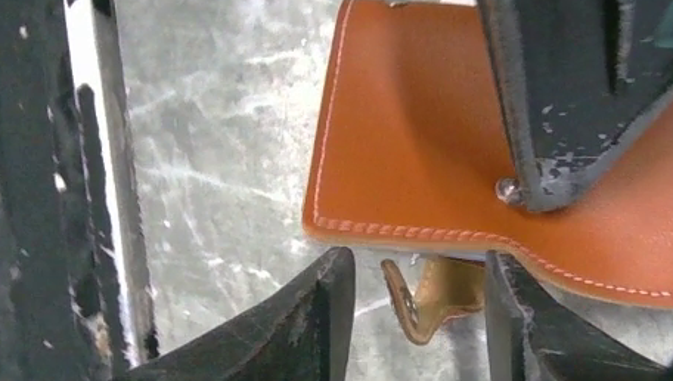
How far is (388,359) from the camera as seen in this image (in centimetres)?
19.3

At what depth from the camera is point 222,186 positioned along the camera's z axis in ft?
0.701

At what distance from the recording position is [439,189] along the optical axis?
161 mm

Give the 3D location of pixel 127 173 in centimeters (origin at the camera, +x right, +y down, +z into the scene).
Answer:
(-6.7, -0.6, 22.5)

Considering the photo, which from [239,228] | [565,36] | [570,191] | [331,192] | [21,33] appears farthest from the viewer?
[21,33]

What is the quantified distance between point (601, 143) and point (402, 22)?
0.066 metres

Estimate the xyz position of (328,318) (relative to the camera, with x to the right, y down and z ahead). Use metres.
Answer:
(-0.001, 0.025, 0.126)

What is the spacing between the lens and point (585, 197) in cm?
15.4

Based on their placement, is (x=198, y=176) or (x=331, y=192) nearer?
(x=331, y=192)

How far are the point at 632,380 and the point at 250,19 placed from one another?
0.574 feet

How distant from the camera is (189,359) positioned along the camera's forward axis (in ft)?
0.292

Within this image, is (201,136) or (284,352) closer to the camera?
(284,352)

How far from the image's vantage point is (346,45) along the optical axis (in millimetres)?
175

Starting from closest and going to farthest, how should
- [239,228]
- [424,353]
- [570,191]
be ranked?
[570,191], [424,353], [239,228]

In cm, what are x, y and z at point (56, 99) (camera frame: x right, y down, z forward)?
(-9.3, -3.1, 23.4)

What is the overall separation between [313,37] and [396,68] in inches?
1.72

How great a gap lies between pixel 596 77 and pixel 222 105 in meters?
0.127

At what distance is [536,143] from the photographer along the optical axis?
0.440 feet

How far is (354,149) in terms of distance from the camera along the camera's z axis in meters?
0.168

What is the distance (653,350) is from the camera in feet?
0.551

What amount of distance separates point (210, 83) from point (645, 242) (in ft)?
0.468

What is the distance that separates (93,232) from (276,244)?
65 millimetres

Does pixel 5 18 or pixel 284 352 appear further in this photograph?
pixel 5 18
